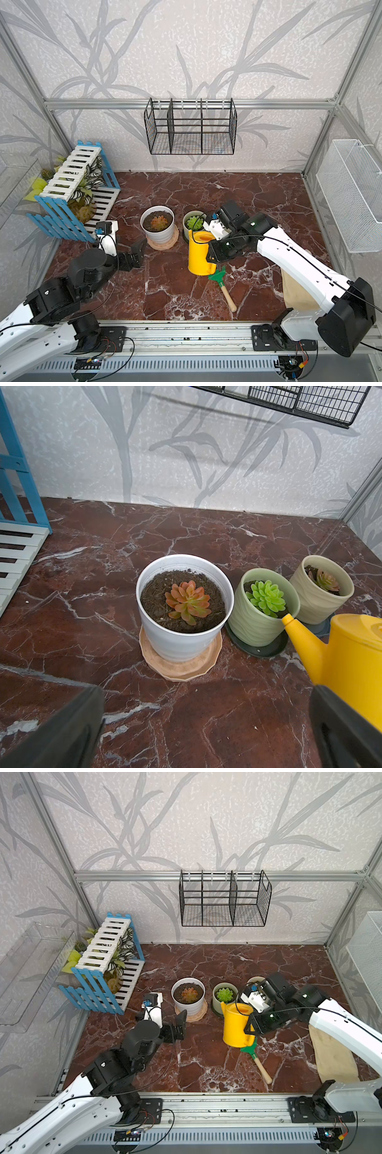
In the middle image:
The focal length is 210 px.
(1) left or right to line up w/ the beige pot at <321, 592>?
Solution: Right.
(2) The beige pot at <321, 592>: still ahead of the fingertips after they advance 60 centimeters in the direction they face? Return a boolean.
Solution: False
